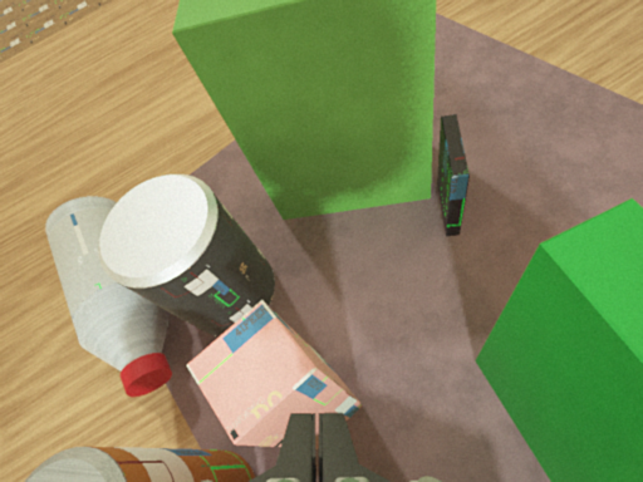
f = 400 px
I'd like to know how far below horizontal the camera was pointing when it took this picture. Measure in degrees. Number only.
59

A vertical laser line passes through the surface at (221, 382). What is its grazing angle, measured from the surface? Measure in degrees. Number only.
90

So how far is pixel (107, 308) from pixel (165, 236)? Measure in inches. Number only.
3

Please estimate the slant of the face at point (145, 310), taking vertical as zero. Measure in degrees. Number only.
28

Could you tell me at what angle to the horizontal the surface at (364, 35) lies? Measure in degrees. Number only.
90

